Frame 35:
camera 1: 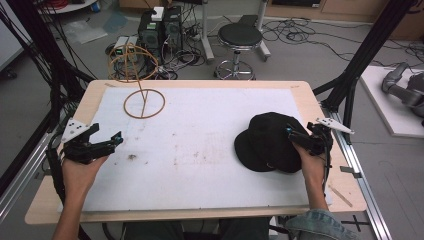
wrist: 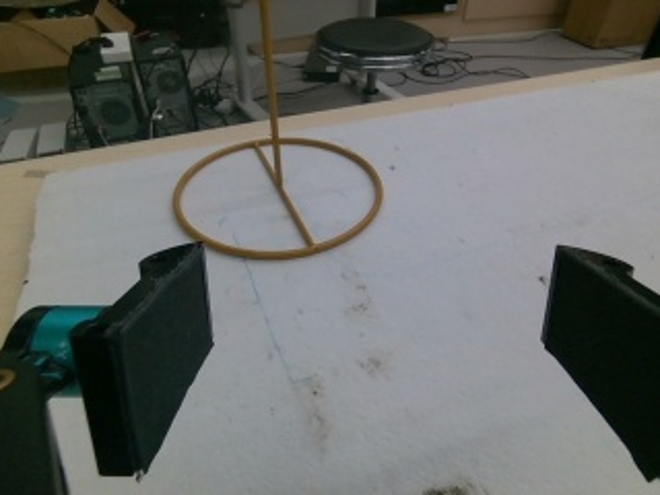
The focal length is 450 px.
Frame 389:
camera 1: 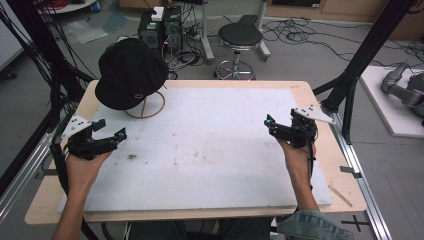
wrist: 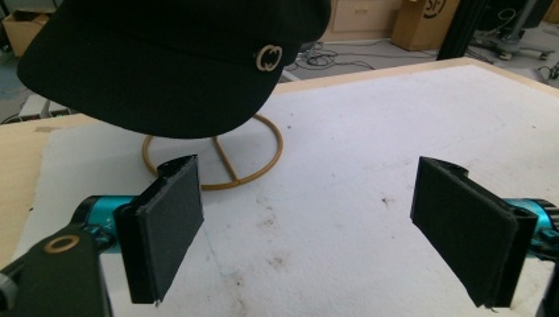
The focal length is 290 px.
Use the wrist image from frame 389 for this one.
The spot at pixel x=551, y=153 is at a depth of 0.37 metres.
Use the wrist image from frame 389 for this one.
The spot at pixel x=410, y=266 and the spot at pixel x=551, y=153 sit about 0.30 metres from each other.
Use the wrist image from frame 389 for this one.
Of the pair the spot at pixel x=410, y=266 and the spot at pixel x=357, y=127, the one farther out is the spot at pixel x=357, y=127.
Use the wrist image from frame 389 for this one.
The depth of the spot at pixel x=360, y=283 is 0.22 metres.
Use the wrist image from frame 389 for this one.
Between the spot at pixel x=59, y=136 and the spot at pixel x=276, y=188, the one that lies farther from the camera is the spot at pixel x=59, y=136.
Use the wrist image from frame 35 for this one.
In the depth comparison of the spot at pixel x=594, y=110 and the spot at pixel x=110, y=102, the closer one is the spot at pixel x=594, y=110.
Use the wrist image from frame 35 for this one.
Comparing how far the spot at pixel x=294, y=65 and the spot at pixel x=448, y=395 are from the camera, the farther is the spot at pixel x=294, y=65.
